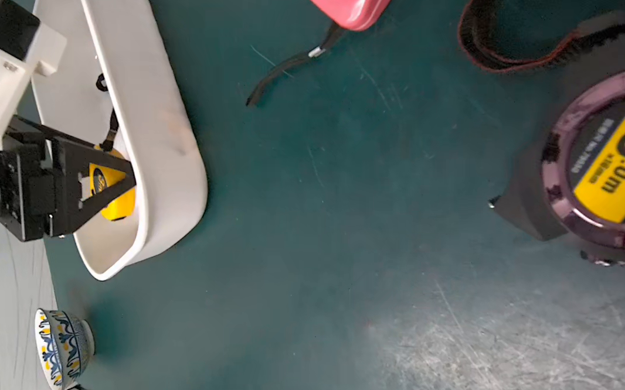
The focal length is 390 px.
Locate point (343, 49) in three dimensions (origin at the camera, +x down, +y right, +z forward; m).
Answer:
(-0.076, 0.017, 0.231)

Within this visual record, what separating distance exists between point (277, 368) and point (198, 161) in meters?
0.17

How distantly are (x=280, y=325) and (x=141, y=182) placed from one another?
0.454 feet

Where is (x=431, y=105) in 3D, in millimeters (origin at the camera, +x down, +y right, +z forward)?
(-40, 58, 201)

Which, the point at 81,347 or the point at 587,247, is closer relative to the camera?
the point at 587,247

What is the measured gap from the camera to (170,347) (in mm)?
401

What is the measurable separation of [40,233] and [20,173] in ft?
0.14

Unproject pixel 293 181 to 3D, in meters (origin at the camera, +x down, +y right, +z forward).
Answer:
(-0.008, -0.013, 0.263)

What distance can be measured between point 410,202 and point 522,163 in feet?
0.24

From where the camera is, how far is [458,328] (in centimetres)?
20.0

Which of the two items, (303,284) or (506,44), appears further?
(303,284)

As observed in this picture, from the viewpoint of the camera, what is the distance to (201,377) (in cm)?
36.5

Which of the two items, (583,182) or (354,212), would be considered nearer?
(583,182)

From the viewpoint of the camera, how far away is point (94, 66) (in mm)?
428

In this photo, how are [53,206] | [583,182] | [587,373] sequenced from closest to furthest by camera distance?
[583,182] < [587,373] < [53,206]

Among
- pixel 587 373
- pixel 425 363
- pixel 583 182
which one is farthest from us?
pixel 425 363

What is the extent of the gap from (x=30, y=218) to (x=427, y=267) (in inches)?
10.74

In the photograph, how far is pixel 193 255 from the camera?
0.35 m

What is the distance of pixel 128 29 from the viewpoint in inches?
12.31

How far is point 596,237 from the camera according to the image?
0.432ft

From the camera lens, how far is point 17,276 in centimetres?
65.6

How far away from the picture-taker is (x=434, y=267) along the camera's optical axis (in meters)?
0.20

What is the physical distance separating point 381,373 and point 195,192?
18.5 cm
